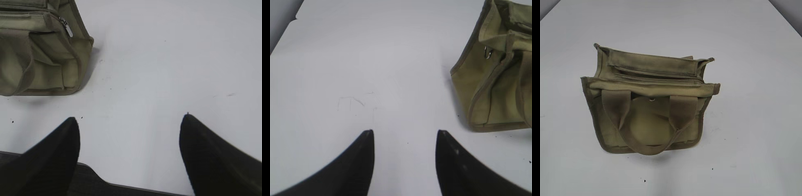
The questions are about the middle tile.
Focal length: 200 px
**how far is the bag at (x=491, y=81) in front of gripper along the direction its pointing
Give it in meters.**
~0.204 meters

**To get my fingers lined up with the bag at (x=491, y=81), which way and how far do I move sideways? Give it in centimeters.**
13.7 centimeters to the right

